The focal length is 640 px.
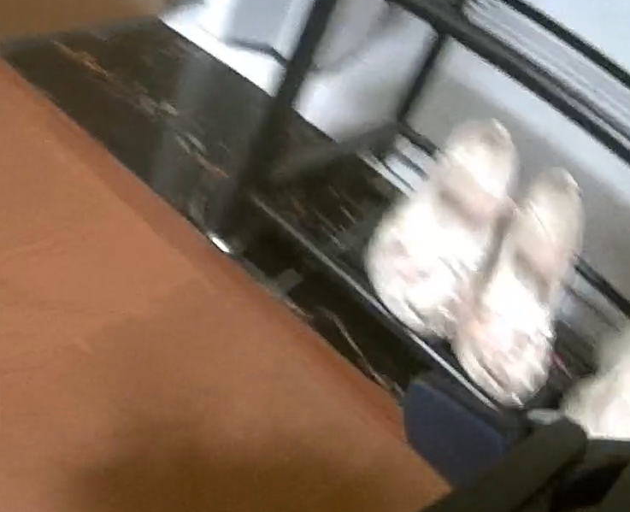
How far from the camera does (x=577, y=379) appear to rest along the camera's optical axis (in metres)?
0.631

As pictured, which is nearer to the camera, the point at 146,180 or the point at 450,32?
the point at 450,32

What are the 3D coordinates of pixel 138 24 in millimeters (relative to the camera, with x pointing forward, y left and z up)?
(812, 237, 322)

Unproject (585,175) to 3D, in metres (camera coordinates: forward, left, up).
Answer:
(1.123, -0.522, 0.144)

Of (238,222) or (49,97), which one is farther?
(49,97)

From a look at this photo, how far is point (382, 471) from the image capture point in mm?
442

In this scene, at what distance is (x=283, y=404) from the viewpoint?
1.476 ft

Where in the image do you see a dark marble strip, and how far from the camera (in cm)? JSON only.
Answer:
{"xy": [157, 108], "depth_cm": 67.2}

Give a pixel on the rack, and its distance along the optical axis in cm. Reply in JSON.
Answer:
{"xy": [322, 27], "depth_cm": 43.1}

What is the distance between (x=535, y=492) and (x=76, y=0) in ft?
2.563

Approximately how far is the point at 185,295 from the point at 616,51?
1551 mm

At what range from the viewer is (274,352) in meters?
0.483

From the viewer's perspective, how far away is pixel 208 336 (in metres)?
0.466

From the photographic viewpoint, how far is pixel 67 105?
23.96 inches

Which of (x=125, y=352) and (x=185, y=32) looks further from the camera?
(x=185, y=32)

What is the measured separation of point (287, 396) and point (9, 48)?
515mm

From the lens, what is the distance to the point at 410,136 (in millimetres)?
748

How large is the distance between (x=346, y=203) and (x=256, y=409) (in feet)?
0.998

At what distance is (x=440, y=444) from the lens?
127mm
